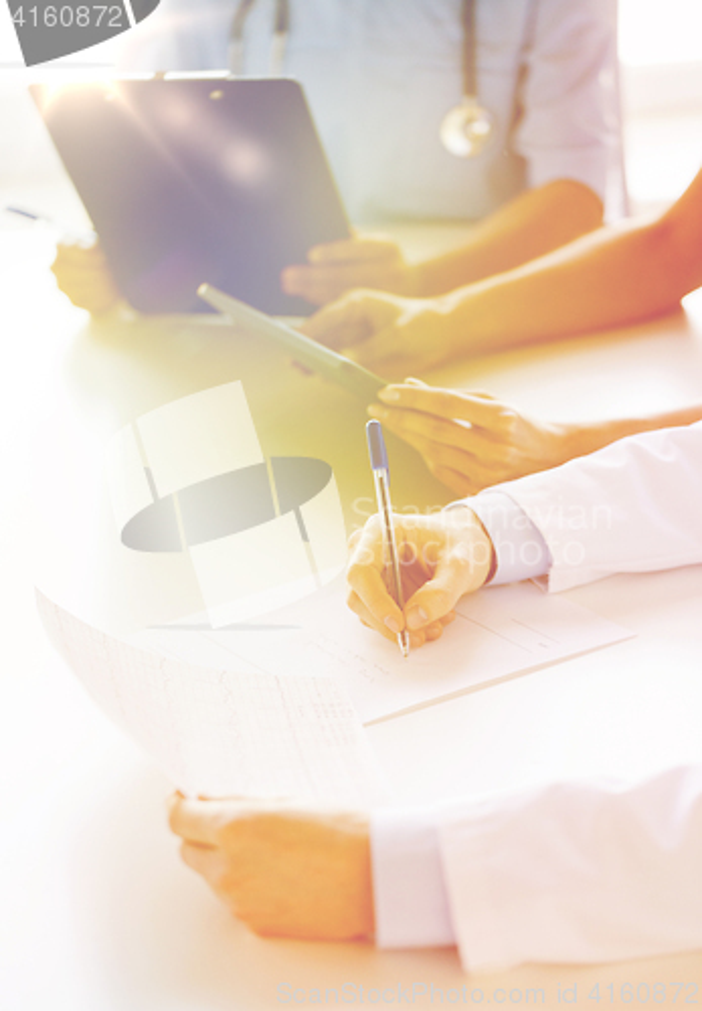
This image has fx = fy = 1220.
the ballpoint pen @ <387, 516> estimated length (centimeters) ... 15.1
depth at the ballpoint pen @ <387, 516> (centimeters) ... 77.9
